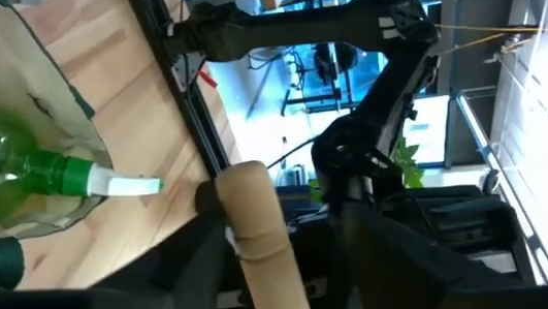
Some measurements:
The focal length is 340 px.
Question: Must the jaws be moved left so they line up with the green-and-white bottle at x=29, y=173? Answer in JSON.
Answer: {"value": true}

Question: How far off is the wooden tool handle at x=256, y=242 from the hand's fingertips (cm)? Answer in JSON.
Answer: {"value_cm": 1.4}

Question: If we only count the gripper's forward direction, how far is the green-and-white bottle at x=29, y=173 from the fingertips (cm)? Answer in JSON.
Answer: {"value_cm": 13.3}

